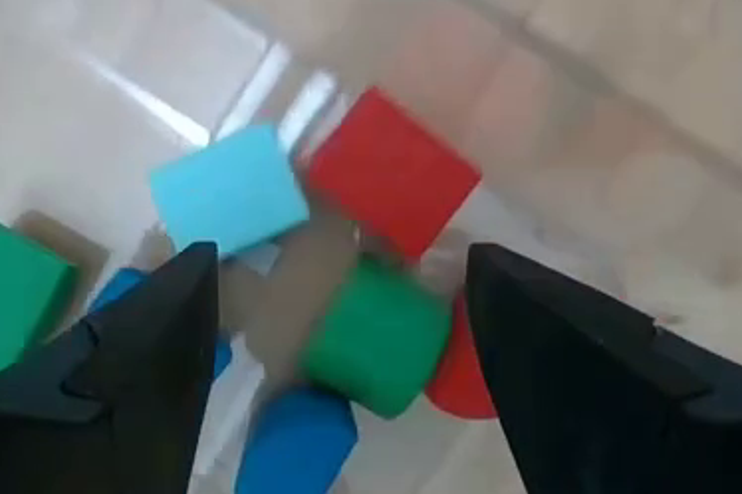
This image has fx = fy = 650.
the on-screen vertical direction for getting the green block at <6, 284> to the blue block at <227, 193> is up
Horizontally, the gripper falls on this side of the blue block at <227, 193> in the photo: right
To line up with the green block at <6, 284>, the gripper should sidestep left.
